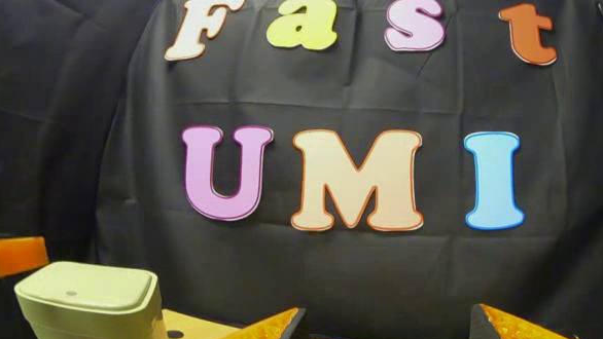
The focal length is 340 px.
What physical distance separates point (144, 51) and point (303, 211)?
3.100 ft

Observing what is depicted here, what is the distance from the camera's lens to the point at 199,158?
3.240 ft

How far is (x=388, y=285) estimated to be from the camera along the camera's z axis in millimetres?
787

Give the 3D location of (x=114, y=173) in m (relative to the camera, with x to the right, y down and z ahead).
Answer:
(-0.665, 0.003, 1.058)

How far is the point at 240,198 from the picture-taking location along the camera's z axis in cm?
93.9

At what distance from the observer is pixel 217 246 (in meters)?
0.93

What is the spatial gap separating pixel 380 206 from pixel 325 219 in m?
0.15

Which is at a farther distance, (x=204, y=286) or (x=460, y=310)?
(x=204, y=286)

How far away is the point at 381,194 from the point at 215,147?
1.660ft

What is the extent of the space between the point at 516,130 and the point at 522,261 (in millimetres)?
408

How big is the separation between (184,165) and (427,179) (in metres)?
0.70

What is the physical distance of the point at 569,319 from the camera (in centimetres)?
63.0

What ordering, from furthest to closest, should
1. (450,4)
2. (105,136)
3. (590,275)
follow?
1. (105,136)
2. (450,4)
3. (590,275)

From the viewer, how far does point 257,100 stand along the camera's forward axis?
995mm

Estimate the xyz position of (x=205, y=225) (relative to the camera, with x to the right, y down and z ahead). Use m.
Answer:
(-0.285, 0.176, 0.949)

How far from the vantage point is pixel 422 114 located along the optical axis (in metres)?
0.86

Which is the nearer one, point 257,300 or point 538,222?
point 538,222

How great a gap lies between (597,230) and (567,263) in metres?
0.15

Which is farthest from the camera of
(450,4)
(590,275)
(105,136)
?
(105,136)

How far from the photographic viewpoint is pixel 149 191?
3.293 ft

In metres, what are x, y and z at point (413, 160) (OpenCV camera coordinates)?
(0.287, -0.029, 0.841)

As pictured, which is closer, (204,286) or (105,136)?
(204,286)

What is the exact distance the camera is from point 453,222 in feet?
2.54
